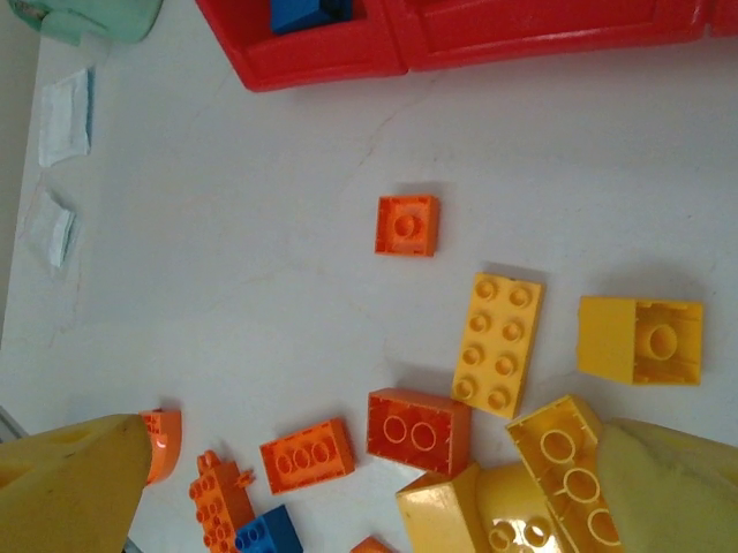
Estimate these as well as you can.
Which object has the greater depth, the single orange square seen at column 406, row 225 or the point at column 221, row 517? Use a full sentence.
Of the pair the single orange square seen at column 406, row 225 and the point at column 221, row 517, the one farther out is the point at column 221, row 517.
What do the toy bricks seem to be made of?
They seem to be made of plastic.
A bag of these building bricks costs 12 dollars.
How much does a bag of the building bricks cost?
12 dollars
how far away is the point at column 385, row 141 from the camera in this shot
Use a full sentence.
The z-distance from the camera to the point at column 385, row 141 is 262 mm.
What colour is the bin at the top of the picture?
The bin at the top is red.
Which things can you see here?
Toy bricks, a bin, small white packets, gripper fingers
